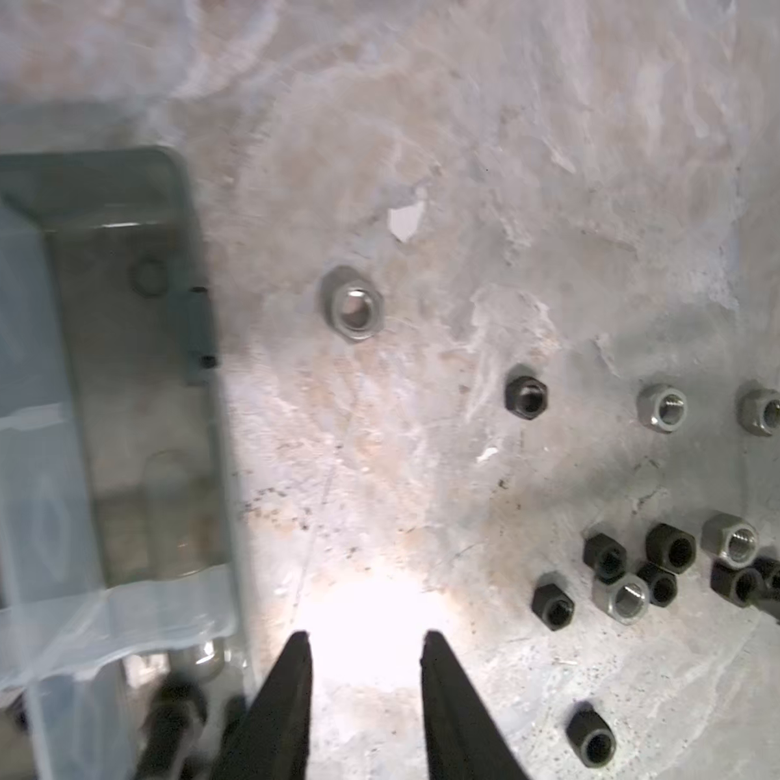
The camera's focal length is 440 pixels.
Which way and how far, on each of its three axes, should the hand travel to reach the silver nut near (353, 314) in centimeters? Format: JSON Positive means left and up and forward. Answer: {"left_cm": 0.4, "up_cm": 3.1, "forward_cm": 13.1}
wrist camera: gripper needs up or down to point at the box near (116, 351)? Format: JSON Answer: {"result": "up"}
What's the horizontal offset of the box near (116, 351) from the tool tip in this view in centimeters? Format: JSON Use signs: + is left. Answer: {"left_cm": 10.3}
